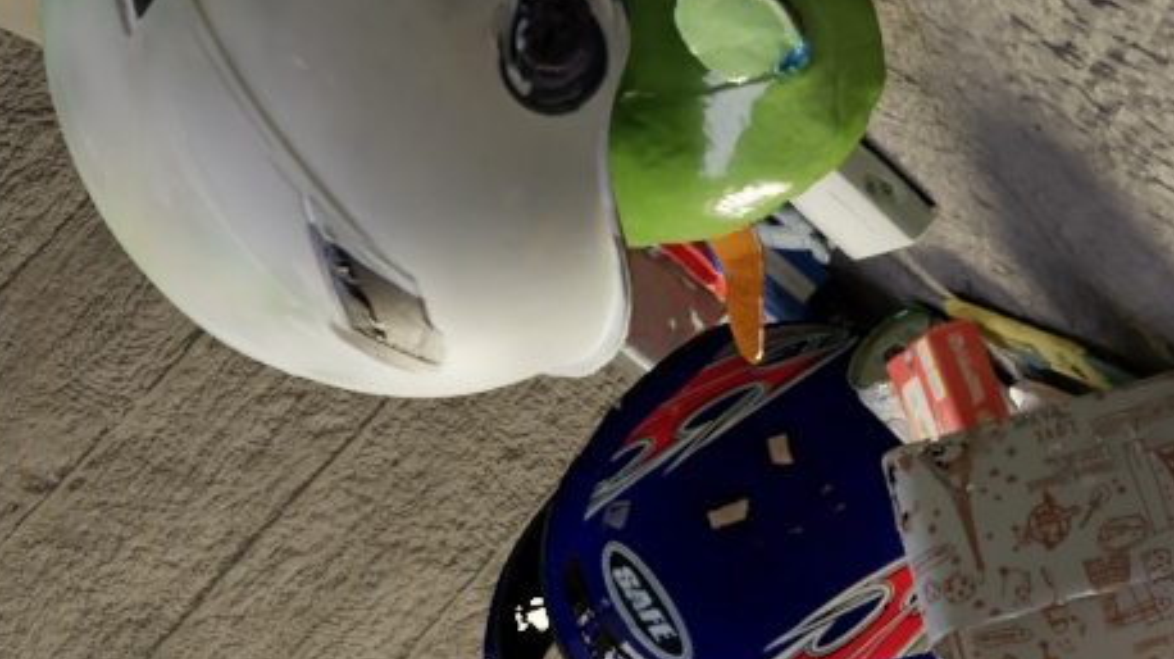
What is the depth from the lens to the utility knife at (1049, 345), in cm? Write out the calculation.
Opposite edges: (939, 306), (1132, 380)
True span across the view ≈ 9.0 cm
Span in pixels = √((1132 - 939)² + (380 - 306)²) = 207 px
Focal length ≈ 2350 px
Depth = focal length × true span / span in pixels = 2350 × 9.0 / 207 = 102.2 cm
